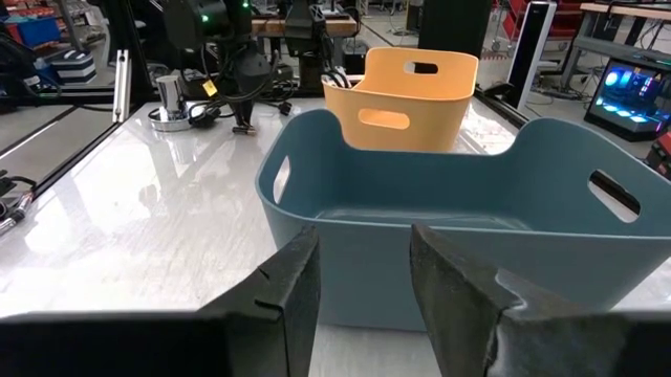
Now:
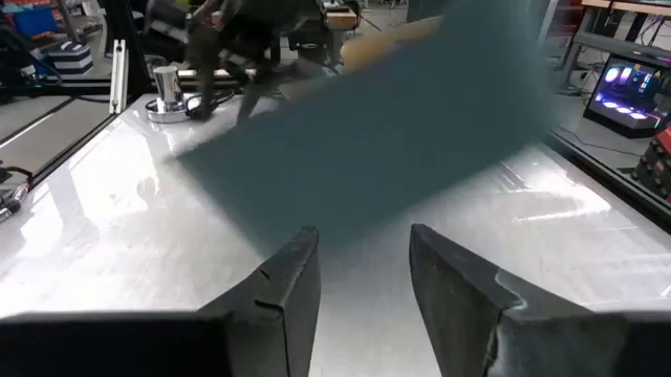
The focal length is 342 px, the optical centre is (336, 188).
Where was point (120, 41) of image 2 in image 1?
[123, 51]
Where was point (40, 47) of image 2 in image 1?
[43, 57]
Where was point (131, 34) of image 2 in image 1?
[134, 42]
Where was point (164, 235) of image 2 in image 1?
[166, 242]
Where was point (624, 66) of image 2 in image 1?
[624, 70]
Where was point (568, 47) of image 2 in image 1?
[568, 51]
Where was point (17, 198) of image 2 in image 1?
[21, 208]
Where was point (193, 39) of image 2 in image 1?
[194, 47]
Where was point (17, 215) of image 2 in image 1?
[21, 224]
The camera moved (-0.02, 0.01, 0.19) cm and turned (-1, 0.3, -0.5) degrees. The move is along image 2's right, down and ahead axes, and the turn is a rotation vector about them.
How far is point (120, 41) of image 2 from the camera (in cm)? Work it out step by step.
In image 1: (123, 51)
Lens distortion: small
With the camera's turn undone = (123, 51) rotated by (1, -0.3, 0.5) degrees = (120, 42)
Parallax in y = 42 - 41 = 1 px, too small to triangulate
Depth by eye ~ 64.6 cm
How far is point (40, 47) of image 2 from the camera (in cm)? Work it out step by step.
In image 1: (43, 57)
Lens distortion: small
With the camera's turn undone = (43, 57) rotated by (1, -0.3, 0.5) degrees = (39, 47)
Parallax in x = 39 - 40 = -1 px, too small to triangulate
Depth by eye ~ 299.5 cm
